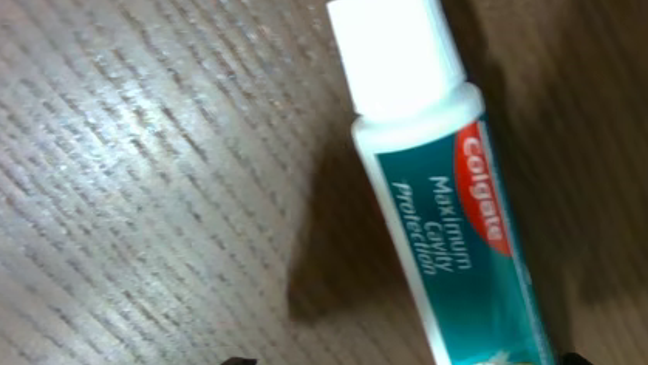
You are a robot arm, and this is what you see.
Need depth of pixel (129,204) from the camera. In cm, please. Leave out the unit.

10.6

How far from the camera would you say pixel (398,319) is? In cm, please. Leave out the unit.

11.0

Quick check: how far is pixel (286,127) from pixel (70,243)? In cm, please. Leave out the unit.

5.1

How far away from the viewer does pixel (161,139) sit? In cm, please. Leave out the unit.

10.1

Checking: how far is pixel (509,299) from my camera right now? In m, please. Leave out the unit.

0.086

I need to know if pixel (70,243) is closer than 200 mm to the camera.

Yes

